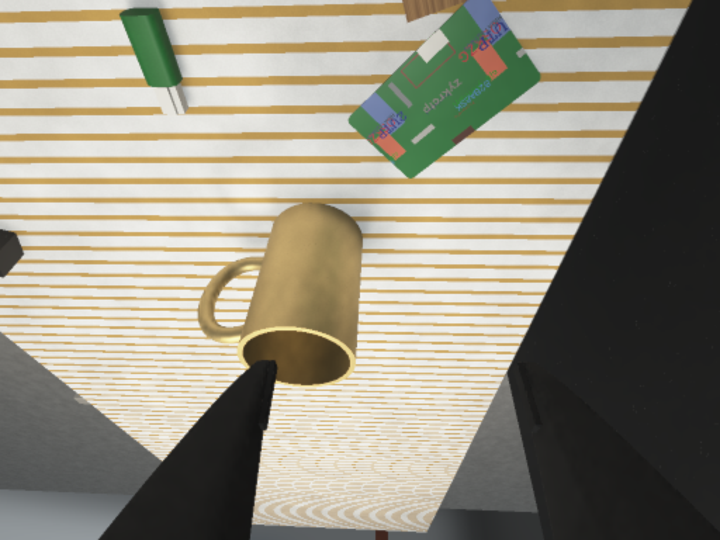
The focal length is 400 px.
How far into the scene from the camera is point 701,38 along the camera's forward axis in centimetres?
56.0

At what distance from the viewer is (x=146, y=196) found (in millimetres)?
264

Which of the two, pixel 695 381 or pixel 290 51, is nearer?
pixel 290 51

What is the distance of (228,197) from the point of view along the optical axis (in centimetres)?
26.1

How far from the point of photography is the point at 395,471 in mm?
687

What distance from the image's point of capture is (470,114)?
21.2 centimetres

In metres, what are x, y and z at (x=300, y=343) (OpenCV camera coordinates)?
(-0.039, 0.048, 0.261)

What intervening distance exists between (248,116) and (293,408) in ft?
1.28

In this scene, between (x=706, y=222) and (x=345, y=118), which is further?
(x=706, y=222)

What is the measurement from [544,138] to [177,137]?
20.8 centimetres

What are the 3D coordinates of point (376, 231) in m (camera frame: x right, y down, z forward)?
(0.011, -0.027, 0.278)

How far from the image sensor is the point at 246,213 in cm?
27.1

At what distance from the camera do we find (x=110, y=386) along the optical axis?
1.583 feet

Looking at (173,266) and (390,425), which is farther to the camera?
(390,425)

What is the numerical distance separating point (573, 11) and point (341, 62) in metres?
0.11

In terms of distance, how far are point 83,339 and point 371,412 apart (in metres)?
0.33

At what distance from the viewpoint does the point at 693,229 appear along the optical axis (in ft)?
1.86
